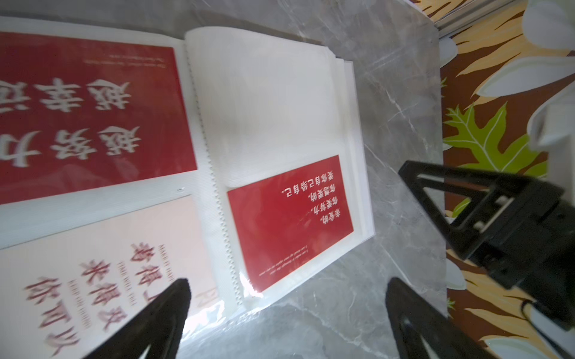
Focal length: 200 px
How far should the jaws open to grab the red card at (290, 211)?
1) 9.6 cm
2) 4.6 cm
1) 9.6 cm
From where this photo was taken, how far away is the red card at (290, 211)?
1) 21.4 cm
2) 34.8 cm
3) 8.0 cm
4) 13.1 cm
1) 21.4 cm
